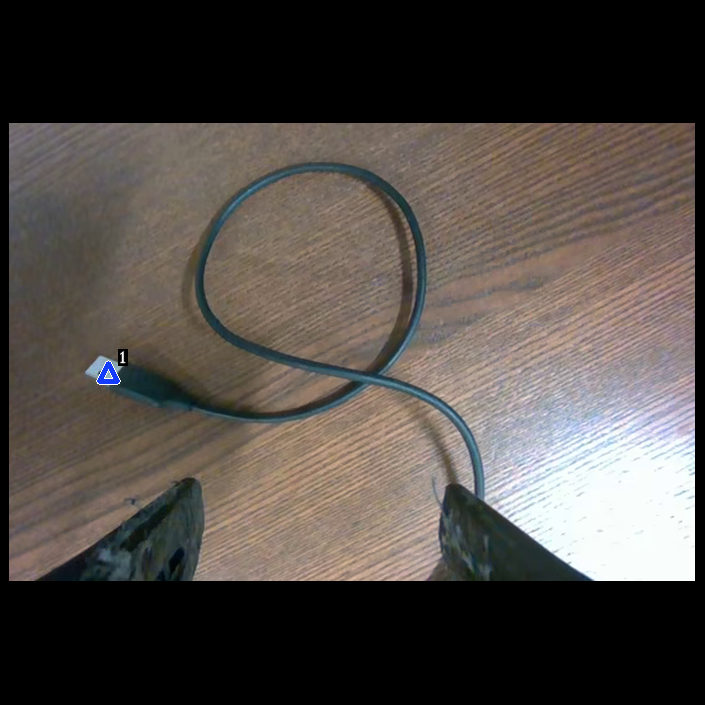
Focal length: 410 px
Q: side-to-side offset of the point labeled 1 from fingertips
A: It's 10.5 cm to the left.
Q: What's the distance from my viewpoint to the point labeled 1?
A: Estimated at 19.8 cm.
